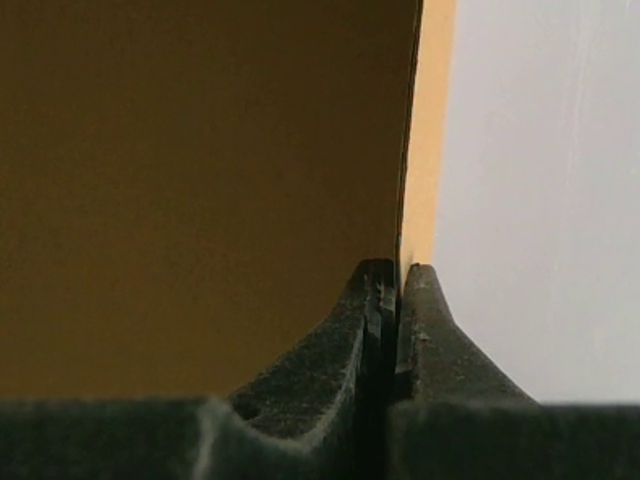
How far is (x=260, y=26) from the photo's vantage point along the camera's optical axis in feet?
0.626

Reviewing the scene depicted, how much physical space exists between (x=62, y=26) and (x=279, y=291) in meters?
0.098

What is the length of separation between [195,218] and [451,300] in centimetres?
45.2

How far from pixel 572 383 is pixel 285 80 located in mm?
511

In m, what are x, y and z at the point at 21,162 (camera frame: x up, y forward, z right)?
(0.023, 0.221, -0.087)

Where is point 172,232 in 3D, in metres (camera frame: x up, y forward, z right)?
(0.002, 0.210, -0.041)

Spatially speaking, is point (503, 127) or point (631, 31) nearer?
point (631, 31)

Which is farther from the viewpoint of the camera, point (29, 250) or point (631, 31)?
point (631, 31)

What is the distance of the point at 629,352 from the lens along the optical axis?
0.584m

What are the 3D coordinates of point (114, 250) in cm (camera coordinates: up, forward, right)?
(-0.3, 21.7, -5.9)

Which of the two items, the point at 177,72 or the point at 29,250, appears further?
the point at 29,250

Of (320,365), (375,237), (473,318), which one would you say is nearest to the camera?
(320,365)

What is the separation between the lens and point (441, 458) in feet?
0.105

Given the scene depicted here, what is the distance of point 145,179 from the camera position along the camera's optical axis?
8.26 inches

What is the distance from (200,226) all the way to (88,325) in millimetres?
48

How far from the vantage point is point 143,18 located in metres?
0.200

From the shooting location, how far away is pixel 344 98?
7.34 inches

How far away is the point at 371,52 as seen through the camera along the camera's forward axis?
0.181 meters

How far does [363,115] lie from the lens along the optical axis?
185 millimetres

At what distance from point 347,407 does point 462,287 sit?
0.561m

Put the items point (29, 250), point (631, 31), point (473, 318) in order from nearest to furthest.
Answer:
1. point (29, 250)
2. point (631, 31)
3. point (473, 318)

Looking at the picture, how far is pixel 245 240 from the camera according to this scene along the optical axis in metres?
0.204

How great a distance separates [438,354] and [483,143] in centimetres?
51.2
